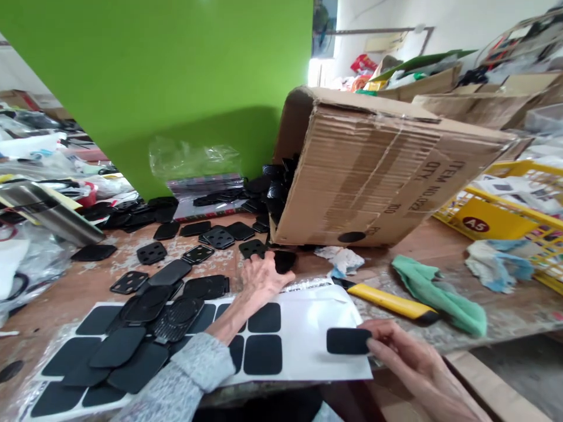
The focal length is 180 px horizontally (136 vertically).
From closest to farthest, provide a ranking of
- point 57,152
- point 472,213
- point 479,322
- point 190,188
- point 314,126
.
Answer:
point 314,126 < point 479,322 < point 472,213 < point 190,188 < point 57,152

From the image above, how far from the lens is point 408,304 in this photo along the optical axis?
1.055 feet

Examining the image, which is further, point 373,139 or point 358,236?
point 358,236

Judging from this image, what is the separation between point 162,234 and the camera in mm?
526

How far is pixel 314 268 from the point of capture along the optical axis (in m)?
0.41

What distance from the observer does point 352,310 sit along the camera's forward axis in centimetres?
32.7

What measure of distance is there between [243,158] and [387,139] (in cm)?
46.5

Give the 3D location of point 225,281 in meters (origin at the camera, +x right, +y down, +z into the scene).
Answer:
(-0.117, 0.195, 0.382)

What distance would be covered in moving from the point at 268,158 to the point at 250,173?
0.09 meters

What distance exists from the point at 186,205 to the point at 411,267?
636 millimetres

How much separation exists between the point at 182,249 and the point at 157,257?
0.189 feet

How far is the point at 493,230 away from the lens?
455mm

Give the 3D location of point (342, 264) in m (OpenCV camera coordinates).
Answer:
(0.123, 0.143, 0.380)

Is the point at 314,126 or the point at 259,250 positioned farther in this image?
the point at 259,250

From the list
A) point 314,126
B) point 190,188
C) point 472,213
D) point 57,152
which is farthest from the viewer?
point 57,152

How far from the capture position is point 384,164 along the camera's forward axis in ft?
0.83

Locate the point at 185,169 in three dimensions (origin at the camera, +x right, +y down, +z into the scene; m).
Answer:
(-0.298, -0.172, 0.559)

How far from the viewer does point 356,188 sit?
280 millimetres

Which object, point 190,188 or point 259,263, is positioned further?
point 190,188

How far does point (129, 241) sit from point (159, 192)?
22.6 centimetres

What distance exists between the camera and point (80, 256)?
18.23 inches

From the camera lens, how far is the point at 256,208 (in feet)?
1.87

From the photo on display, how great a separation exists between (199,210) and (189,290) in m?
0.31
